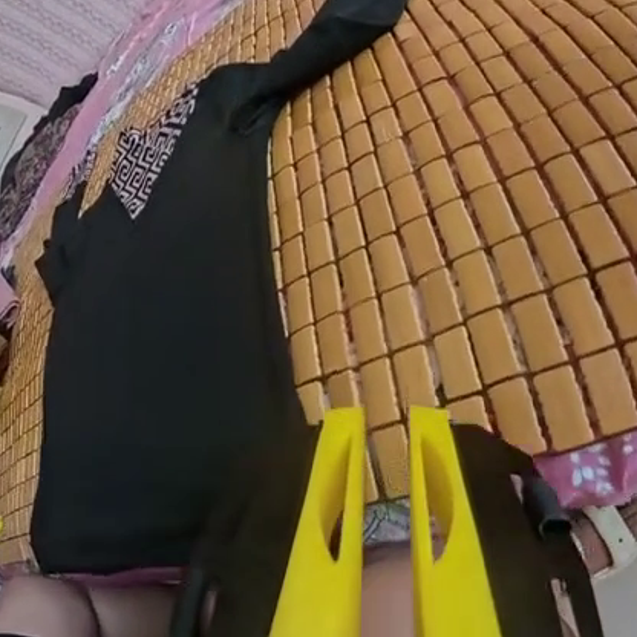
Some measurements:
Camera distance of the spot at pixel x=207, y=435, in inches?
Its depth is about 12.0 inches.
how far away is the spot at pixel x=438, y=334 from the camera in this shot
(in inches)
Looks like 9.0 inches.
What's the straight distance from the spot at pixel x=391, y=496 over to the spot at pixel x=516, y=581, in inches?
That's roughly 6.4 inches.
